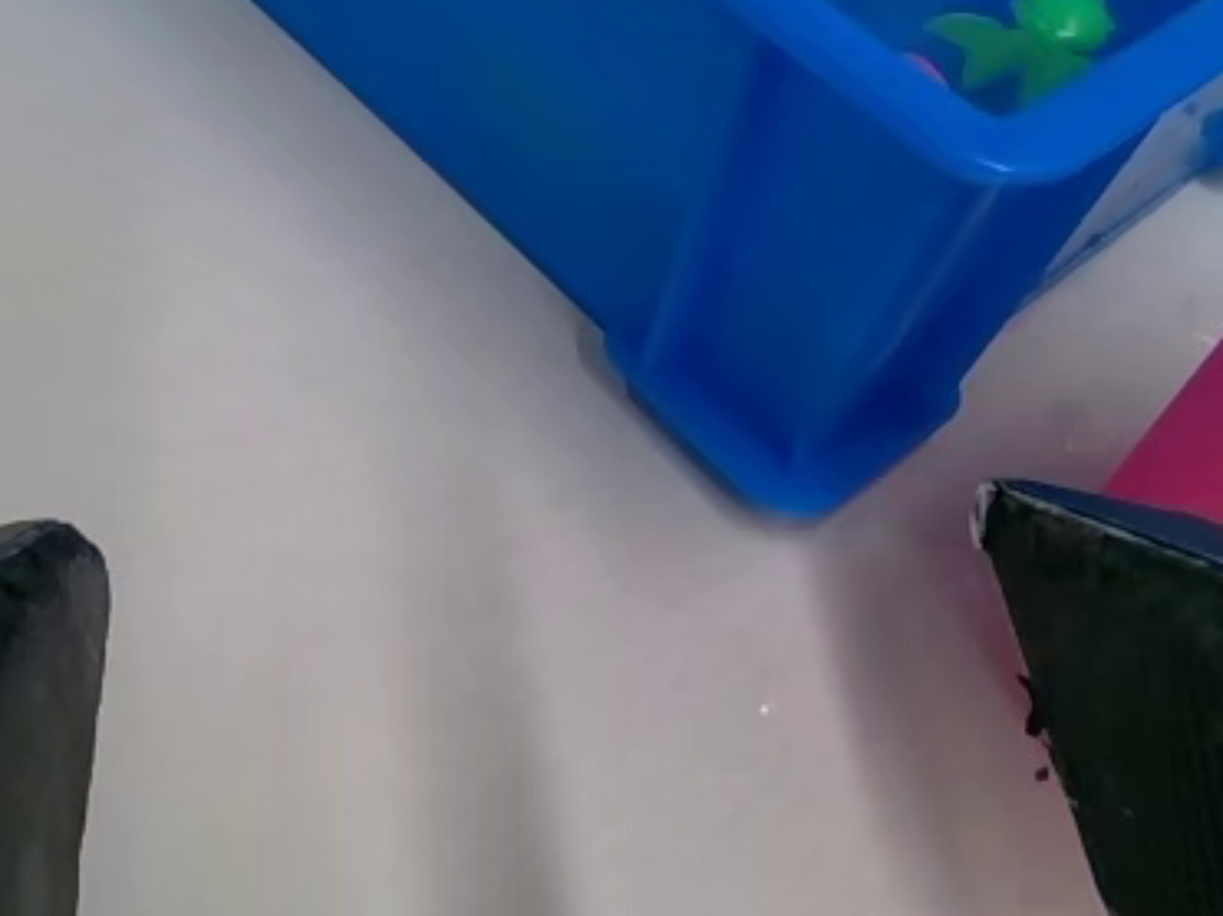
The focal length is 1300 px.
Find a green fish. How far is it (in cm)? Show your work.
Location: (1059, 14)
Endpoints: (962, 68), (1108, 15)
Size in the image = √((1108 − 962)² + (68 − 15)²) = 155 px
Actual size ≈ 2.9 cm
Depth = focal length × actual size / size in the image = 1300 × 2.9 / 155 = 24.3 cm
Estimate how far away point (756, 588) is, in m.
0.215
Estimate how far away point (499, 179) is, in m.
0.239
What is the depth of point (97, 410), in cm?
22.6
